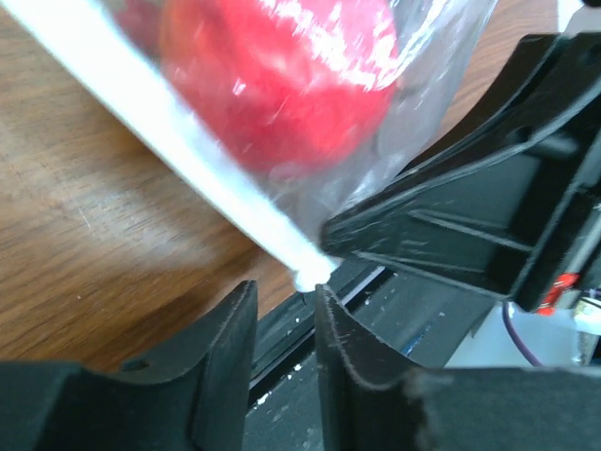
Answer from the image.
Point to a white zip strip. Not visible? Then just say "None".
(212, 183)
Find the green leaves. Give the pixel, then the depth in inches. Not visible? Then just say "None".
None
